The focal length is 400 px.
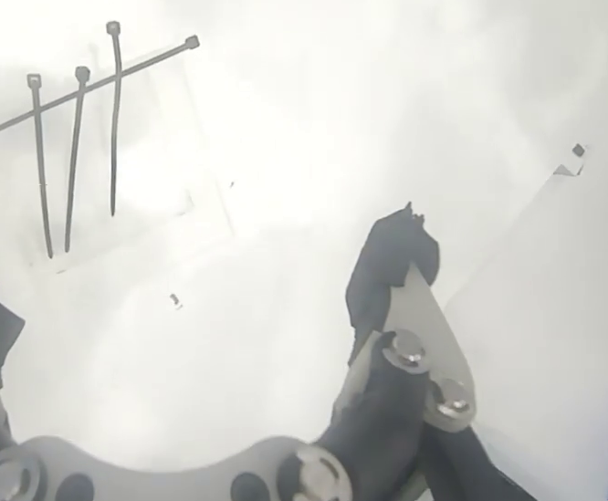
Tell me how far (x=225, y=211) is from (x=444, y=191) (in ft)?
0.584

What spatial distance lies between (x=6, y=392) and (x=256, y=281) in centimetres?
15.9

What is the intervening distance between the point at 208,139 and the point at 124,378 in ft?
0.499

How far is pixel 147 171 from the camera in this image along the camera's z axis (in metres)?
0.199

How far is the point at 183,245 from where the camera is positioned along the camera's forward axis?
0.747 feet

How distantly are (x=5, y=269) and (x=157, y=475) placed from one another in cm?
16.7

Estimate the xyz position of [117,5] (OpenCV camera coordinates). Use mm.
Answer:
(-84, -115, 162)

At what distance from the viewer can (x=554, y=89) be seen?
1.221 ft

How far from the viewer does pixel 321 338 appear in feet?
1.064

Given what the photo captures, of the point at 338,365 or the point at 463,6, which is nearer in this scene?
the point at 463,6

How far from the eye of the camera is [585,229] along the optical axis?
191.1 cm

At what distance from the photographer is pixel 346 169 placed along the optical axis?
28.1 centimetres

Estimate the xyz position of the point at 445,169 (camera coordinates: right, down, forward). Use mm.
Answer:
(93, -61, 335)

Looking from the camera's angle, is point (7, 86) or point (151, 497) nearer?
point (151, 497)

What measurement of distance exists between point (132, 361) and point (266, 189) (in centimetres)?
13.2

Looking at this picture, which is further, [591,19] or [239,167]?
[591,19]

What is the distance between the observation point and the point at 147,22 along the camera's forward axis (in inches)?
6.81

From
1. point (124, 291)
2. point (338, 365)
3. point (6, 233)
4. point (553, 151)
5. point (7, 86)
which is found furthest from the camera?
point (553, 151)

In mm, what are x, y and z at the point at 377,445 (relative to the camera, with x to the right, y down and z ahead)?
(10, 32, 79)

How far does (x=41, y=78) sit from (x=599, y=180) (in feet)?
6.659

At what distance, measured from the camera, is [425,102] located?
0.301 m

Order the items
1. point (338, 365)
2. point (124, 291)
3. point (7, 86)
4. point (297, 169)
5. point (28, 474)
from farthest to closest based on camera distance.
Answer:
point (338, 365)
point (297, 169)
point (124, 291)
point (7, 86)
point (28, 474)

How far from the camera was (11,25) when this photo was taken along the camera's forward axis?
0.452 feet
